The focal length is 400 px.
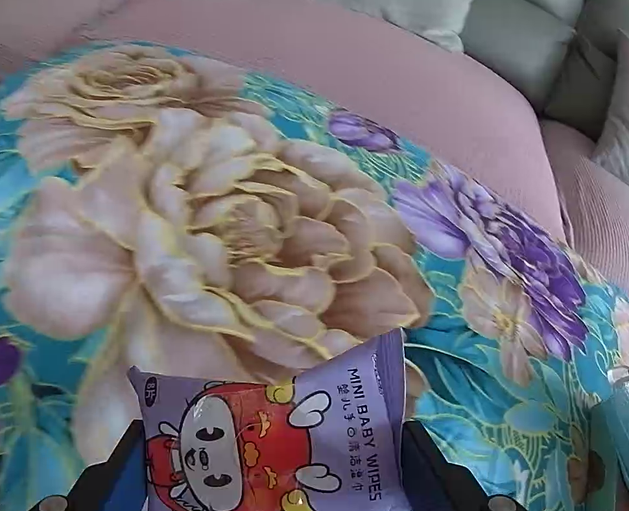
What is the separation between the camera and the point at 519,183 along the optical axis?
0.427 m

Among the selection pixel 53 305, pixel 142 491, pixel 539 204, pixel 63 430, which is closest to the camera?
pixel 142 491

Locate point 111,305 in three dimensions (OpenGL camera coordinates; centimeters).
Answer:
(-10.7, -2.4, -19.0)

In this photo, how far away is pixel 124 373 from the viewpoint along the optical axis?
17.1 centimetres

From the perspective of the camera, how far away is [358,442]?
97 mm

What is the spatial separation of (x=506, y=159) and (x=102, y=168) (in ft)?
1.432

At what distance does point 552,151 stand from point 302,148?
23.26 inches

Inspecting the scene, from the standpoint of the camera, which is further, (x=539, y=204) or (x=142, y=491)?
(x=539, y=204)

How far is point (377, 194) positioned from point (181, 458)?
0.251m

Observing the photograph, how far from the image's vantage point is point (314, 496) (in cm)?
9.1

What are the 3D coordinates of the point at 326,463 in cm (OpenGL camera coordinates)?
(0.4, -5.4, -9.4)

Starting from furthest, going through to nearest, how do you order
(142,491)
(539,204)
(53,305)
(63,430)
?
(539,204) → (53,305) → (63,430) → (142,491)

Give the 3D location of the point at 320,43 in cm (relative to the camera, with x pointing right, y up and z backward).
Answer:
(1.5, 29.8, -50.0)

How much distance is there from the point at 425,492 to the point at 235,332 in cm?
13.9

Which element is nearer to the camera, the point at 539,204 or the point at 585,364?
the point at 585,364

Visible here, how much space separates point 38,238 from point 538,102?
3.210ft

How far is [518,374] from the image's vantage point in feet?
0.773

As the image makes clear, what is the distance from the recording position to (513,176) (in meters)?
0.429

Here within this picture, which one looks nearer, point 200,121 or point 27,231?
point 27,231

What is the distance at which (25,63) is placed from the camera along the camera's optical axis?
50.2 centimetres

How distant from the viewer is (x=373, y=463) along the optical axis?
0.095 metres

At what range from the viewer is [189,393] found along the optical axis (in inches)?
3.79

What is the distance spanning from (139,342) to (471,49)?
0.876 metres
